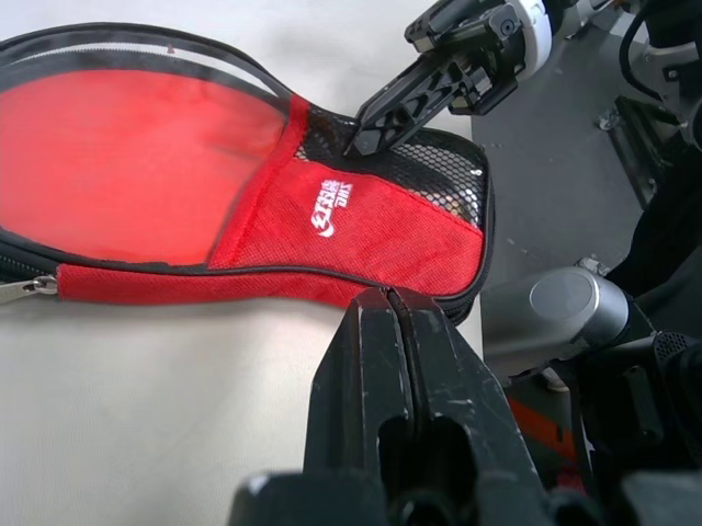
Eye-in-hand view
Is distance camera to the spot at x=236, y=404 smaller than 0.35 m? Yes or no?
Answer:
yes
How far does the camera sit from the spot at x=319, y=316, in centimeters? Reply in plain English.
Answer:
The distance between the lens and the spot at x=319, y=316 is 21.2 cm.
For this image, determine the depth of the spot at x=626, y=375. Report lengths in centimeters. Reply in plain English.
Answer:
The spot at x=626, y=375 is at a depth of 32.4 cm.
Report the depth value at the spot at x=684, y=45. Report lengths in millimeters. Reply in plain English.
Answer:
From where the picture was taken, the spot at x=684, y=45 is about 260 mm away.
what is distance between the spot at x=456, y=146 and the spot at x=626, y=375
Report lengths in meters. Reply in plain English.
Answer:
In the real scene, the spot at x=456, y=146 and the spot at x=626, y=375 are separated by 0.223 m, point to point.
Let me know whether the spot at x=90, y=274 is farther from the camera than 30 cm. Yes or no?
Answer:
no
